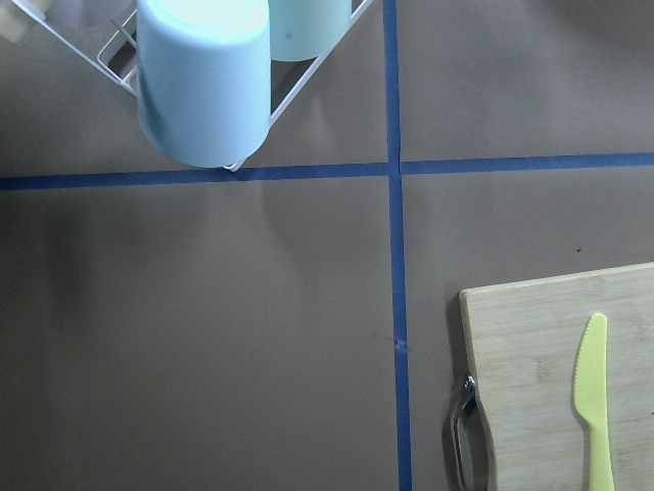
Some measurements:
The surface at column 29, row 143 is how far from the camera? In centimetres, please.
~36.6 cm
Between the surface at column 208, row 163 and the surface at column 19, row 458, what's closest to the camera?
the surface at column 208, row 163
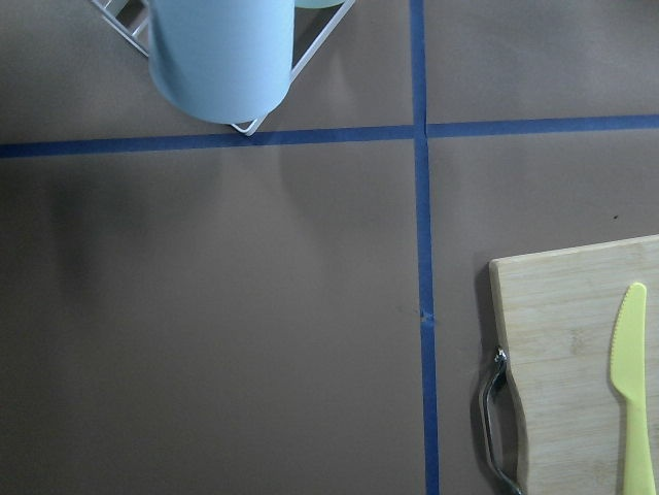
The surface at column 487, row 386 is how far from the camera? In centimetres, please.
~34.6 cm
